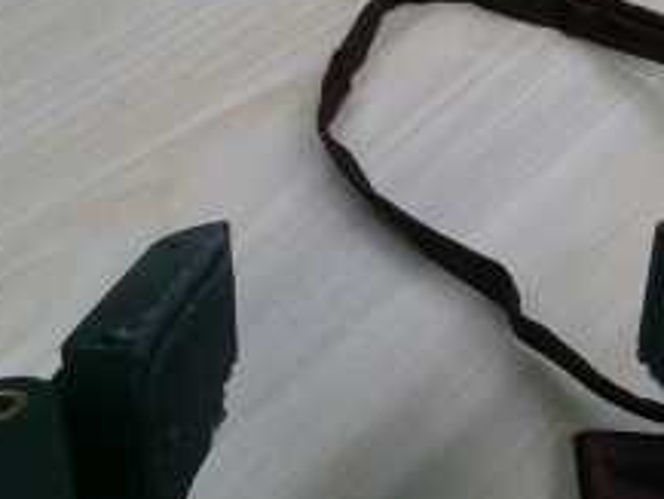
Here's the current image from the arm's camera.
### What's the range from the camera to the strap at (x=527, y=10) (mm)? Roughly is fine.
about 186 millimetres

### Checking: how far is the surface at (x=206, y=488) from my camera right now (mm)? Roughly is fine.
about 141 millimetres

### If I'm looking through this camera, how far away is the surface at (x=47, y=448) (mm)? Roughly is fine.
about 65 millimetres

